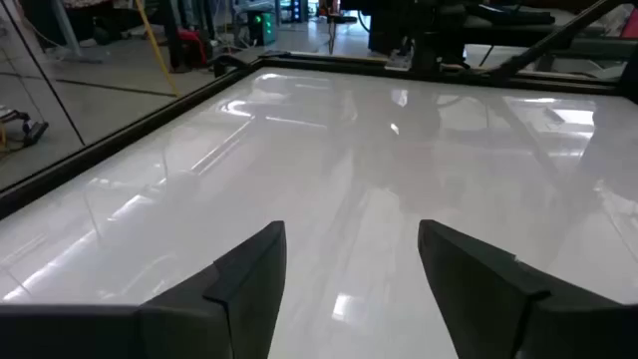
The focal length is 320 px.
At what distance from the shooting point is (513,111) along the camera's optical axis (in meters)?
0.559

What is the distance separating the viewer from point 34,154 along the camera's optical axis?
232.0 centimetres

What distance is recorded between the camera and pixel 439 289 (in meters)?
0.092

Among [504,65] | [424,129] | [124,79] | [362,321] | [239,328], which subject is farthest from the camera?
[124,79]

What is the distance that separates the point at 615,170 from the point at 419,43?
0.413 m

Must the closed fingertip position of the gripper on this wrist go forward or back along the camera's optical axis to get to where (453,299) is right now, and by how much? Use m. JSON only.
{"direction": "back", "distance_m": 0.026}

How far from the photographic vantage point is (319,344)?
213 mm

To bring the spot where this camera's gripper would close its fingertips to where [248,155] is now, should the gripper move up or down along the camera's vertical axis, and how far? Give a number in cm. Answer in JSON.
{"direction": "up", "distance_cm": 5.6}

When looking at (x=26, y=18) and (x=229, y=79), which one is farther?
(x=26, y=18)

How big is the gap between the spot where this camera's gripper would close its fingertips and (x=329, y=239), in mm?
190

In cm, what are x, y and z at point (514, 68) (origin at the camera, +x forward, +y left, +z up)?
(63.5, -38.4, 22.8)

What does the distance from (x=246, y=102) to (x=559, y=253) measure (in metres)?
0.513

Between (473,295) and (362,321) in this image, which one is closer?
(473,295)

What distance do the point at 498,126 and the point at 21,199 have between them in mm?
627

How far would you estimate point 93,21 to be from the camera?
16.326 feet

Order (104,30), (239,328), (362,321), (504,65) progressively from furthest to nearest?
(104,30), (504,65), (362,321), (239,328)

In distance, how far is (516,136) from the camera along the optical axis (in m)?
0.475

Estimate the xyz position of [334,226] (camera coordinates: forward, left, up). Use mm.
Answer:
(311, -12, -42)

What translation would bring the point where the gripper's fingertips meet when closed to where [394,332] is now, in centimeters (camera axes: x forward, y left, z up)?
(11.1, -4.0, -8.4)

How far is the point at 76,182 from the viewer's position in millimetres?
372

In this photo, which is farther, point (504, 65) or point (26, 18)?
point (26, 18)

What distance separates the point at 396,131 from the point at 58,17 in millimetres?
5964

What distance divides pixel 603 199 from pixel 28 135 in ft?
11.517

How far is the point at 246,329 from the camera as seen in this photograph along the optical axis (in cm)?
6.7

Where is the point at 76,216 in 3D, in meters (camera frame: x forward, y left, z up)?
(0.321, 0.247, -0.034)

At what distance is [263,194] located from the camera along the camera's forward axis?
13.91 inches

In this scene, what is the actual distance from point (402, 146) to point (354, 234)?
7.69 inches
